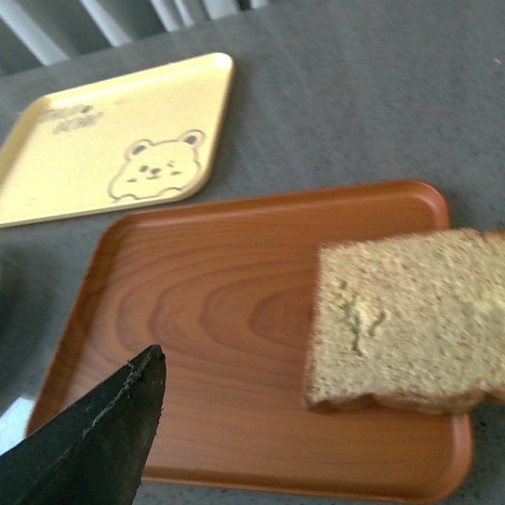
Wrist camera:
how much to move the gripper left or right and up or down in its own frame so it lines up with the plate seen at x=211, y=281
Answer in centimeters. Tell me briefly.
Go 8.6 centimeters left and 11.6 centimeters down.

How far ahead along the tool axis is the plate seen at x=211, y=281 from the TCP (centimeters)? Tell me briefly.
It's 21.4 centimeters.

